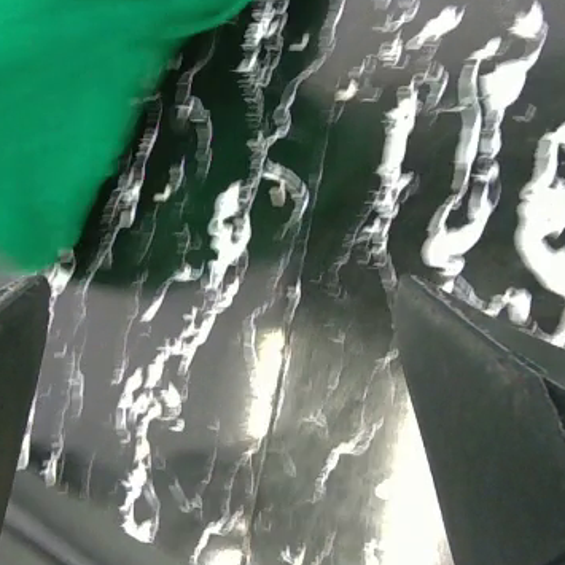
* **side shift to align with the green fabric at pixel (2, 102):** 12.8 cm left.
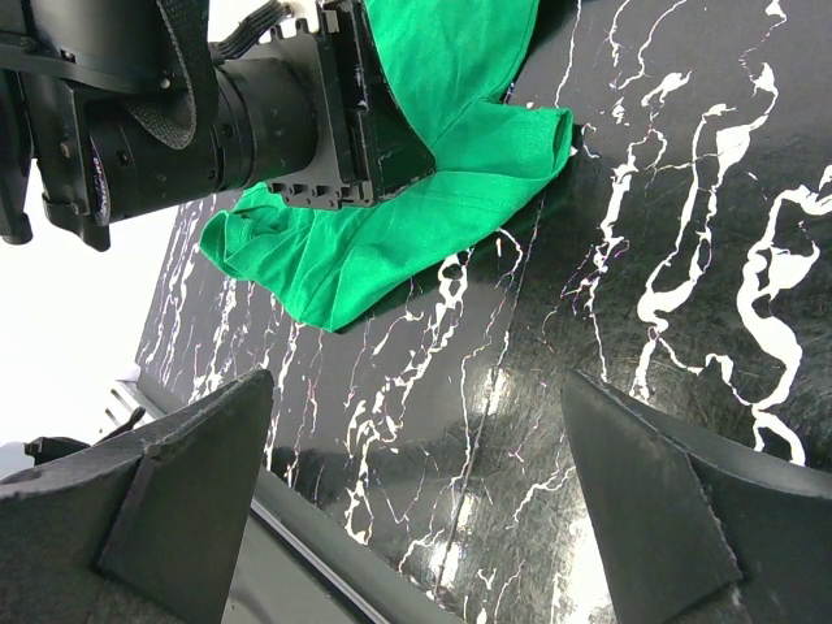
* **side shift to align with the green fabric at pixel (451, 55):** 2.3 cm right.
